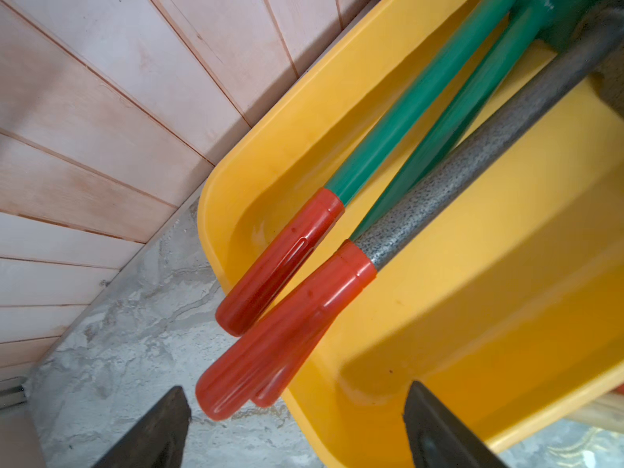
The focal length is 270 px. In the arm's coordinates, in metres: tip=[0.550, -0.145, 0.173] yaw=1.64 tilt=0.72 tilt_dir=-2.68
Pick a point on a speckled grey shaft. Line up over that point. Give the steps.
Speckled grey shaft: at (388, 235)
Going straight down, the gripper lands at: (350, 335)
Offset right in the image ≈ 0.035 m
Offset up in the image ≈ 0.063 m
Image right, in the arm's axes = (cos(yaw), sin(yaw)) = (cos(1.64), sin(1.64)) = (-0.069, 0.998)
Image up, in the arm's axes = (-sin(yaw), cos(yaw)) = (-0.998, -0.069)
Move = offset right × image right + offset up × image up = 0.035 × (-0.069, 0.998) + 0.063 × (-0.998, -0.069) = (-0.065, 0.031) m
Goal = tip + move = (0.550, -0.145) + (-0.065, 0.031) = (0.485, -0.114) m
Length of the move = √((-0.065)² + 0.031²) = 0.072 m
Lined up before the move (within 0.02 m)? 0.072 ≥ 0.02, so no
